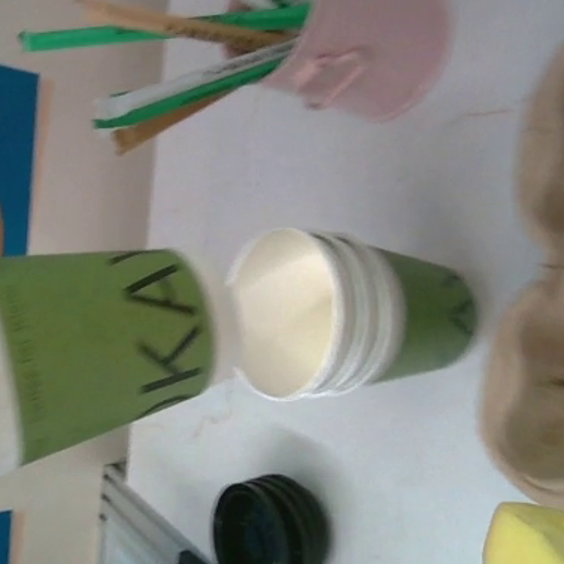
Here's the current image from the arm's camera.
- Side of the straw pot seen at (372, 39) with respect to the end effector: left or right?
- I'm going with right.
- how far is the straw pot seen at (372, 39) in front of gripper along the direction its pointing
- That'd be 314 mm.
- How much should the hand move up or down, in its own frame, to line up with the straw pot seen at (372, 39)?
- Move 67 mm up.
